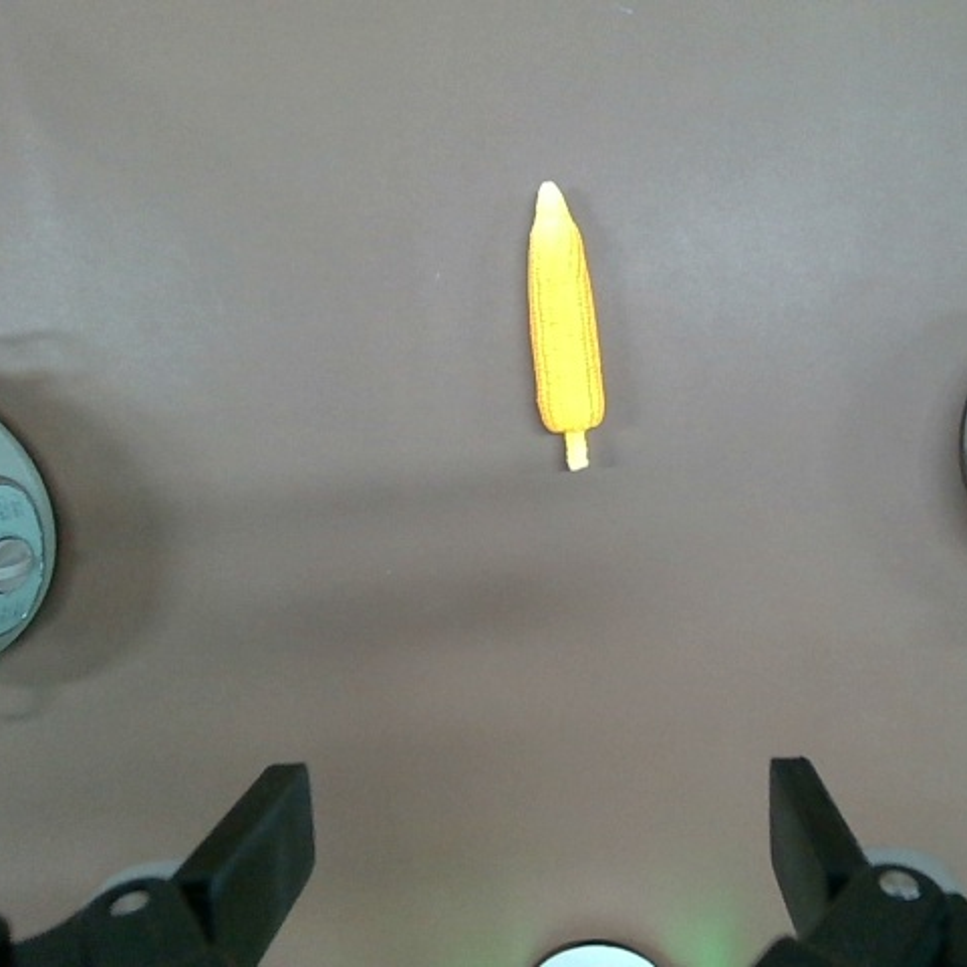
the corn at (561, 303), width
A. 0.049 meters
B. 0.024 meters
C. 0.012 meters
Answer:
A
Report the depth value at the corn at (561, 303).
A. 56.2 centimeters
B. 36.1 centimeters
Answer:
A
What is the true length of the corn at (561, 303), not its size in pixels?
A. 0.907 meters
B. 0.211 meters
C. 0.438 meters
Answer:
B
